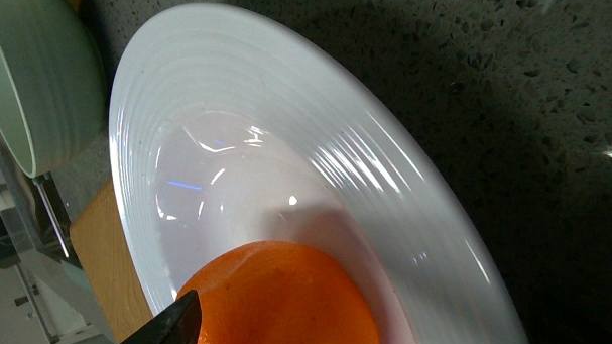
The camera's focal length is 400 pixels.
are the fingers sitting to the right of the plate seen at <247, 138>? Yep.
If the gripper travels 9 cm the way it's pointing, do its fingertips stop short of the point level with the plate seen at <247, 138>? Nope.
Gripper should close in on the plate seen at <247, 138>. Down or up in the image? Up.
